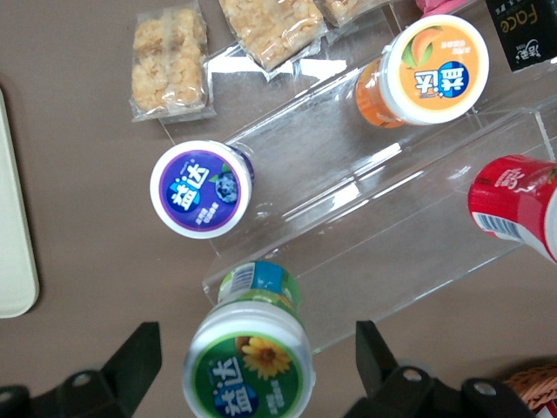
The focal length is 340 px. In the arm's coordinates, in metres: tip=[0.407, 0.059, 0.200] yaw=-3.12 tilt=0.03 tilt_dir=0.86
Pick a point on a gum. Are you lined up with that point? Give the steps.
Gum: at (251, 360)
Spot straight below the gripper: (261, 324)
Error right in the picture ≈ -0.002 m
Error up in the picture ≈ -0.004 m
Picture right, in the arm's axes = (cos(yaw), sin(yaw)) = (cos(-3.12), sin(-3.12)) = (-1.000, -0.022)
Picture up, in the arm's axes = (-sin(yaw), cos(yaw)) = (0.022, -1.000)
Move = error right * picture right + error up * picture up = -0.002 * (-1.000, -0.022) + (-0.004) * (0.022, -1.000) = (0.002, 0.004) m
New position = tip + move = (0.407, 0.059) + (0.002, 0.004) = (0.409, 0.063) m
Length of the move = sqrt(0.002^2 + 0.004^2) = 0.004 m
Lined up (within 0.02 m)? 0.004 < 0.02, so yes
